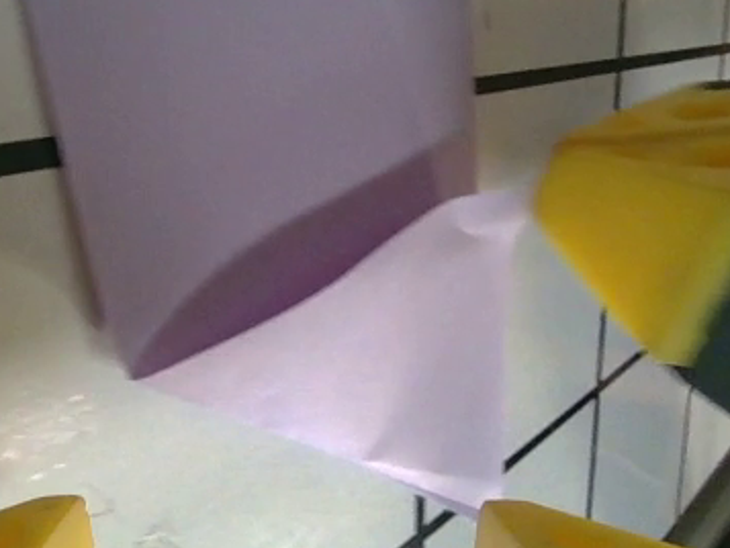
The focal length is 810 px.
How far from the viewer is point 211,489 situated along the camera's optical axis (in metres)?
0.13

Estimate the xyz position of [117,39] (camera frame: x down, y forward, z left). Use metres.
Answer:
(-0.031, 0.102, 0.032)

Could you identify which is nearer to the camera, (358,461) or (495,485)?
(358,461)

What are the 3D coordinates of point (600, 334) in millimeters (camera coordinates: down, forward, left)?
(18, 260, -72)

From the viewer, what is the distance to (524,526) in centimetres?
8.5

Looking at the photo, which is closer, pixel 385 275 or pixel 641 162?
pixel 641 162

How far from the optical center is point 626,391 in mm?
288

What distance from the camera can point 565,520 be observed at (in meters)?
0.09

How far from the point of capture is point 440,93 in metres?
0.17

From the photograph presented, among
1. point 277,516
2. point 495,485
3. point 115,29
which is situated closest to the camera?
point 115,29

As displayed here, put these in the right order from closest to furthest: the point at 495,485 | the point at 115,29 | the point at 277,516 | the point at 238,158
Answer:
1. the point at 115,29
2. the point at 238,158
3. the point at 277,516
4. the point at 495,485

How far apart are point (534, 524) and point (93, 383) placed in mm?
60

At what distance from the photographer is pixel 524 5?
18.7 centimetres

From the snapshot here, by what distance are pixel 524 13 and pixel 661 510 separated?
24.2 cm

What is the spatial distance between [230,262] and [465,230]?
7.1 cm

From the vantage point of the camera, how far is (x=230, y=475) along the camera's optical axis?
0.13 metres

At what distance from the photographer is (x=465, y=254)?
18.4cm

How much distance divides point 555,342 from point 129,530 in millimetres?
145

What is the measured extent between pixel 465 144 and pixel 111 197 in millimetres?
91

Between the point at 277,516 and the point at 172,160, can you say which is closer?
the point at 172,160

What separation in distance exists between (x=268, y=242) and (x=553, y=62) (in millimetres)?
105

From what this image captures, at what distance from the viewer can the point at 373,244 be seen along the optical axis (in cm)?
15.6

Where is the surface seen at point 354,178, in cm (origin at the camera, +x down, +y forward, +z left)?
(-1.7, 14.8, 0.2)
